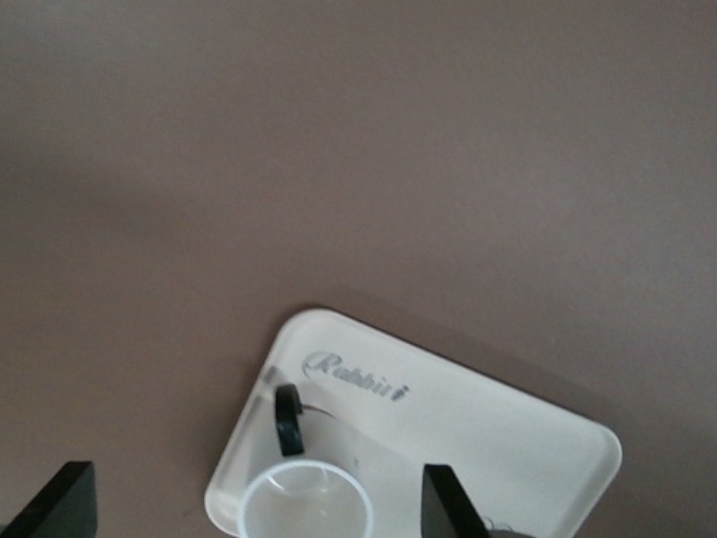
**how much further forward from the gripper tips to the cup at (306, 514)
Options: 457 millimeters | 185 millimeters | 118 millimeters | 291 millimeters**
291 millimeters

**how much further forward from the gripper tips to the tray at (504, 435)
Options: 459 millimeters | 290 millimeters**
290 millimeters

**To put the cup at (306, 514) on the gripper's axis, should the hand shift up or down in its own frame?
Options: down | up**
down

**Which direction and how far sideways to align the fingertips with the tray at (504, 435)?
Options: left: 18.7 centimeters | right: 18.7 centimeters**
right: 18.7 centimeters

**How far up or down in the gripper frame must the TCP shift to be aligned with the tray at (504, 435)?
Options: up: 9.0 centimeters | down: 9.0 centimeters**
down: 9.0 centimeters

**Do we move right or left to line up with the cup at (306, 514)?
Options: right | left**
right

